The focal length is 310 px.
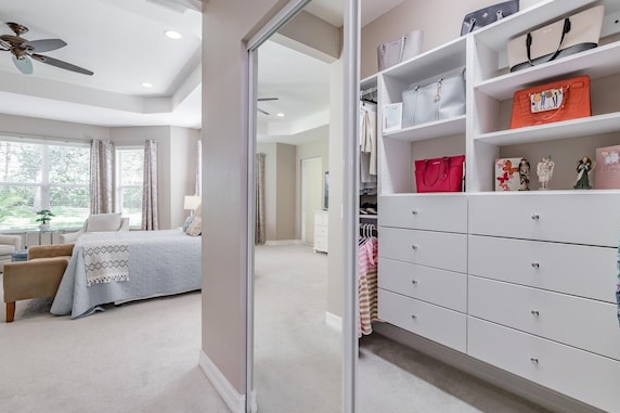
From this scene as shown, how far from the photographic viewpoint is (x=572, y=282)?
48.0 inches

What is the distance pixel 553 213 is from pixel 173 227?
646cm

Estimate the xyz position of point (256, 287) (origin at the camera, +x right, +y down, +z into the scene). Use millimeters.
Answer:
(-282, 432, 1656)

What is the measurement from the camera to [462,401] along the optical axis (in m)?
1.51

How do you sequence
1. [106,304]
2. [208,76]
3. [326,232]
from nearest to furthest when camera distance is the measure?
[326,232] < [208,76] < [106,304]

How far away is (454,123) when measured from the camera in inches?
64.5

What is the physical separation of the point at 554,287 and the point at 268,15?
1.72 m

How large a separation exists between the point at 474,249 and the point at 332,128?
0.96m

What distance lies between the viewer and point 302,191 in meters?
1.63

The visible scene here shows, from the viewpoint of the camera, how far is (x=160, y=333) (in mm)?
2619

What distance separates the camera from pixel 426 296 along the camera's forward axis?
1.70 metres

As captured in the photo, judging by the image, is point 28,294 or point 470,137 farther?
point 28,294

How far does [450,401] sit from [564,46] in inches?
68.6

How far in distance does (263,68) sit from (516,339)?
5.85 feet

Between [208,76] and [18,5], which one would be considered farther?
[18,5]

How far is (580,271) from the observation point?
120 cm

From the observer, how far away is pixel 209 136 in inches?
76.7

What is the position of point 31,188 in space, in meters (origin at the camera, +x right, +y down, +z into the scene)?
(-4.98, -0.34, 5.72)

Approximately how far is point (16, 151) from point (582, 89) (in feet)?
25.0

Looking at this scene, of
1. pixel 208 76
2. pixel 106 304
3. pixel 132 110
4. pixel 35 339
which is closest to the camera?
pixel 208 76

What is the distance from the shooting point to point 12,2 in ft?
9.08

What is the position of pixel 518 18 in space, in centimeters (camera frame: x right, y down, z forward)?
(99, -89, 141)

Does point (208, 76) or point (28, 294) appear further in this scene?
point (28, 294)
